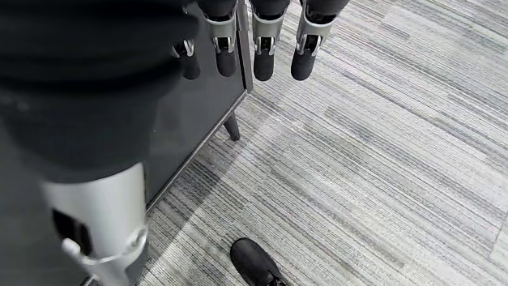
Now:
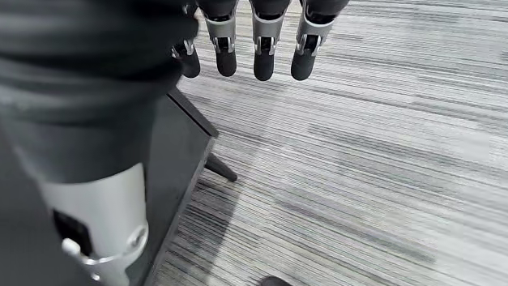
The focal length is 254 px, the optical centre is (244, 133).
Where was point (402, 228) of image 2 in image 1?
[384, 230]
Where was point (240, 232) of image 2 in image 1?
[228, 190]
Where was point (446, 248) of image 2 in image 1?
[418, 259]
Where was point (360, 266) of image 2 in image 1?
[335, 252]
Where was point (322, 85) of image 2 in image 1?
[353, 71]
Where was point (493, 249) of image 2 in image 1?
[459, 272]
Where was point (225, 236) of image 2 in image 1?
[213, 190]
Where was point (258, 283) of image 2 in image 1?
[233, 241]
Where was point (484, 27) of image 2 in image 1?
out of view
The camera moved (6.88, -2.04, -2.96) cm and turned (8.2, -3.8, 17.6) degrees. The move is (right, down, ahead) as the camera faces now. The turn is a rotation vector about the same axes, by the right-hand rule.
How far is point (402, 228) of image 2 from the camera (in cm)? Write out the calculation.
Match in image 1: (384, 230)
Lens distortion: small
Corrected for the turn = (384, 230) rotated by (-8.2, 3.8, -17.6) degrees = (447, 223)
Disparity in x = 447 - 402 = 45 px
Pixels from centre = 447 - 244 = 203 px
Depth = (focal length * move right - pixels from centre * move ahead) / disparity = (254 * 6.88 - 203 * (-2.96)) / 45 = (1747.52 - (-600.88)) / 45 = 2348.4 / 45 = 52.2 cm
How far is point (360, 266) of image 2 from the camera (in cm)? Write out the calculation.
Match in image 1: (335, 252)
Lens distortion: small
Corrected for the turn = (335, 252) rotated by (-8.2, 3.8, -17.6) degrees = (404, 263)
Disparity in x = 404 - 360 = 44 px
Pixels from centre = 404 - 244 = 160 px
Depth = (focal length * move right - pixels from centre * move ahead) / disparity = (254 * 6.88 - 160 * (-2.96)) / 44 = (1747.52 - (-473.6)) / 44 = 2221.12 / 44 = 50.5 cm
